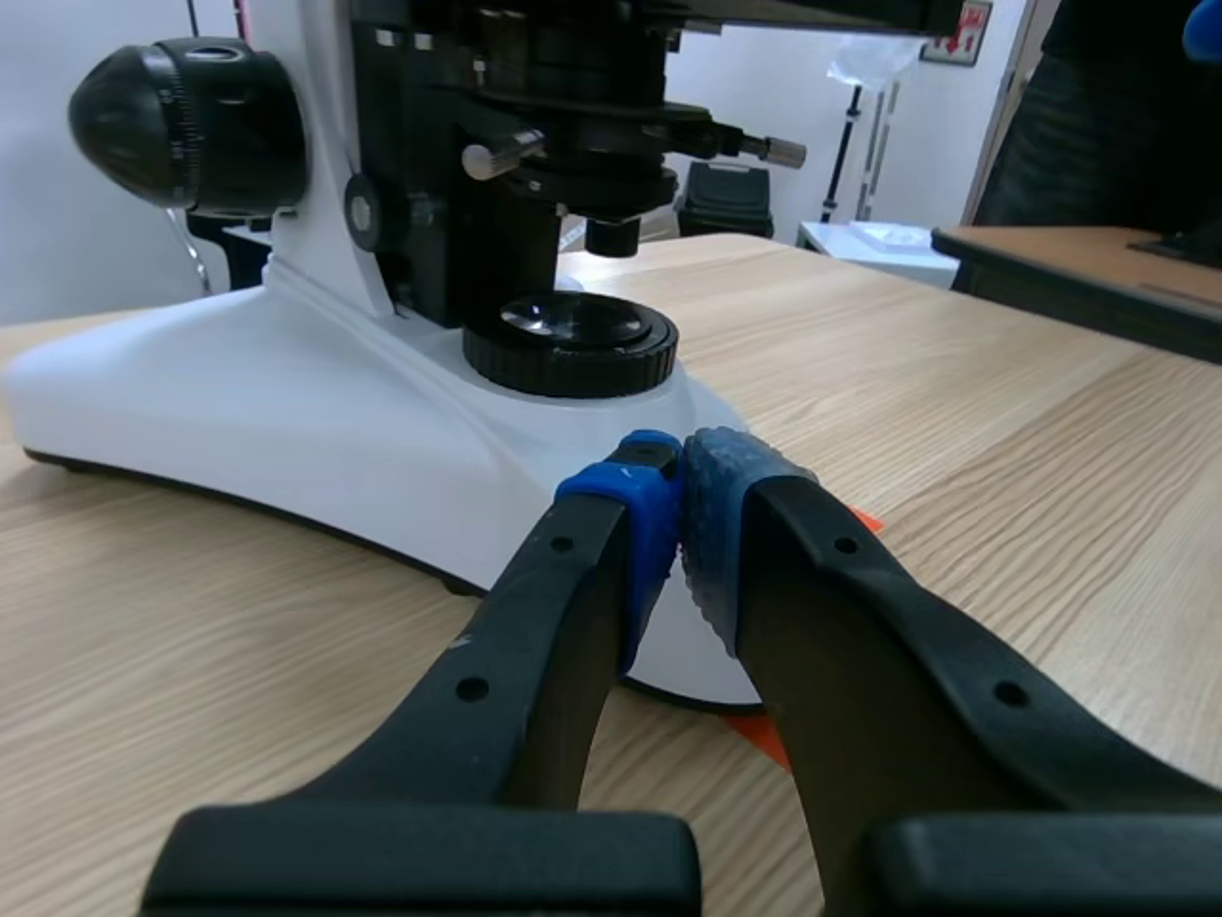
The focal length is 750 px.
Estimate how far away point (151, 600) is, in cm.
22.5
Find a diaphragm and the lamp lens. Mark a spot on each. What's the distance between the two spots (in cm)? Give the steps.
Diaphragm: pixel (596, 176), depth ≈ 19.1 cm
Lamp lens: pixel (569, 335), depth ≈ 20.9 cm
Gap across the image ≈ 3.8 cm
Depth gap = 20.9 - 19.1 = 1.8 cm
Total distance = √(gap across the image² + depth gap²) = √(3.8² + 1.8²) = 4.2 cm
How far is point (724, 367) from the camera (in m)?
0.44
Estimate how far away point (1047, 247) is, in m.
0.85
